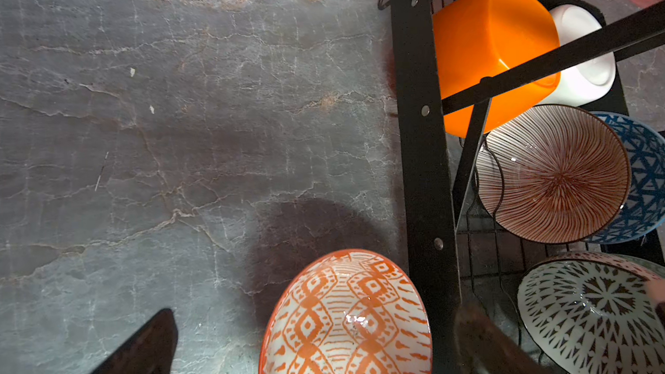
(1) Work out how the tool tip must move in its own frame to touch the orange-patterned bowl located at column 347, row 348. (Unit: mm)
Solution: right: 23, down: 132, forward: 73
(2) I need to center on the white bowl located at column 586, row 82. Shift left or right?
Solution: right
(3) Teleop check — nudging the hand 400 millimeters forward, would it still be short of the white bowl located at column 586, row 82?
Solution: nope
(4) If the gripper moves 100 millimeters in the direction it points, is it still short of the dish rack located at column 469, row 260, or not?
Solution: yep
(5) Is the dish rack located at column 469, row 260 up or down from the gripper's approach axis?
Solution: down
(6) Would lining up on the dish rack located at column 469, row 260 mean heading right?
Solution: yep
